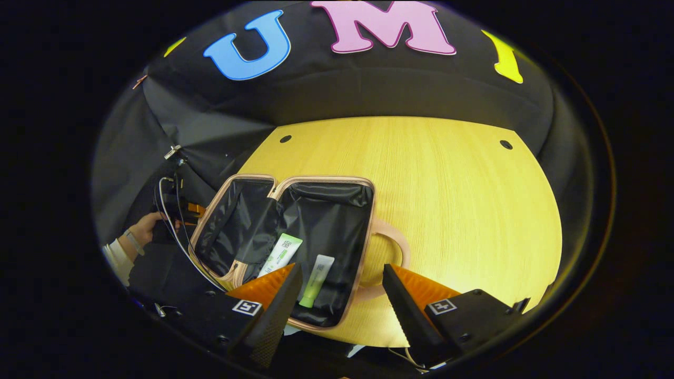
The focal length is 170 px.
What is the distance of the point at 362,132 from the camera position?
0.558 m

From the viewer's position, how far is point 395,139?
494 mm

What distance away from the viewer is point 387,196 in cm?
37.7

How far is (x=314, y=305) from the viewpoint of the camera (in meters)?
0.220

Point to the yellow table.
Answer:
(447,200)

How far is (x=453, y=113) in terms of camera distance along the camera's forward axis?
0.449 metres

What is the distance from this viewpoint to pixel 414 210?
1.106ft

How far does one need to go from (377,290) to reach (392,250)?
0.305 feet

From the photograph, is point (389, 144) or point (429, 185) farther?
point (389, 144)

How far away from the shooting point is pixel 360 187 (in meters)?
0.319

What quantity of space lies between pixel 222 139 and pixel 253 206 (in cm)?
59.0

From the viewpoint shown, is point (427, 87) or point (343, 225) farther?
point (427, 87)

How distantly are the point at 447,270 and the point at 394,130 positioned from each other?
1.642ft

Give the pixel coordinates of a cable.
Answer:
(174, 231)

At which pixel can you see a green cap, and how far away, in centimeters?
(307, 302), 21.8 centimeters

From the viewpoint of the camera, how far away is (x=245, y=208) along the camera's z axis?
36.5 centimetres

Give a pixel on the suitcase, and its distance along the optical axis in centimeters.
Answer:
(337,221), 33.4 centimeters

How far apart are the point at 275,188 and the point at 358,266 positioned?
0.854ft

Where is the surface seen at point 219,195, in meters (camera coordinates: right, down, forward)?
(-0.346, 0.005, 0.400)

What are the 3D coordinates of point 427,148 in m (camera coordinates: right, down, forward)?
(0.266, -0.153, 0.437)

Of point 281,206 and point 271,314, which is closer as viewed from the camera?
point 271,314
